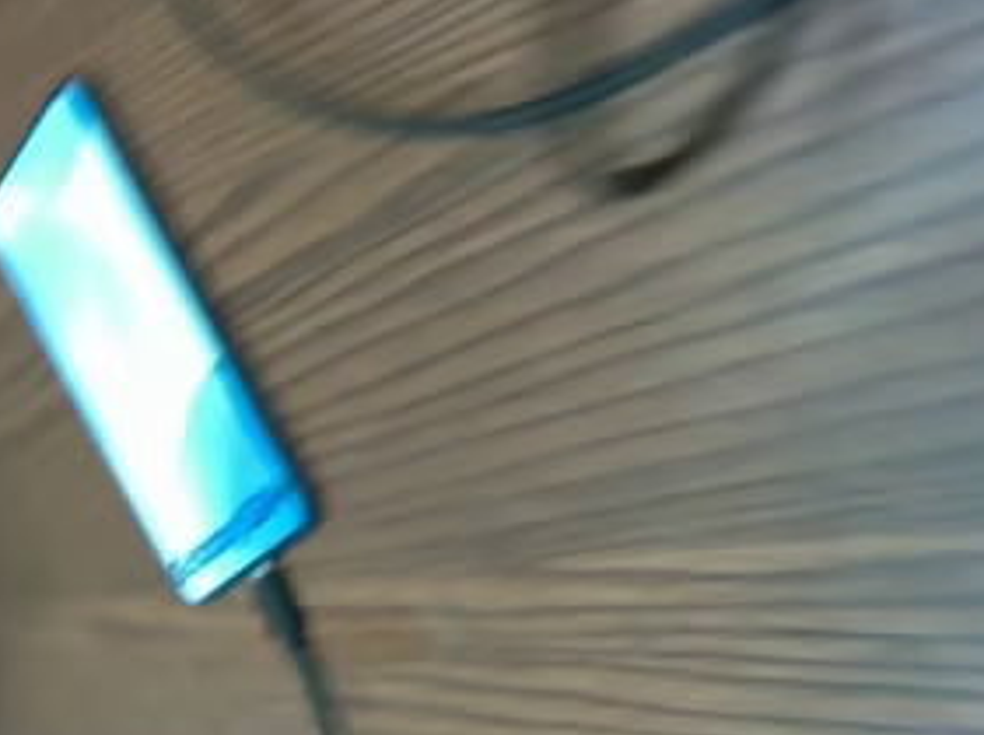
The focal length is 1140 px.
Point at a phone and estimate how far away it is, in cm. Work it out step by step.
Position in the image: (71, 229)
Endpoints: (25, 138), (254, 567)
Apparent span = sqrt((254 - 25)^2 + (567 - 138)^2) = 486 px
Actual span ≈ 15.6 cm
Distance from the camera = focal length * actual span / apparent span = 1140 * 15.6 / 486 = 36.6 cm
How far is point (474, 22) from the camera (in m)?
0.266
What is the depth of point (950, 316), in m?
0.221
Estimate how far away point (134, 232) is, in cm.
34.2
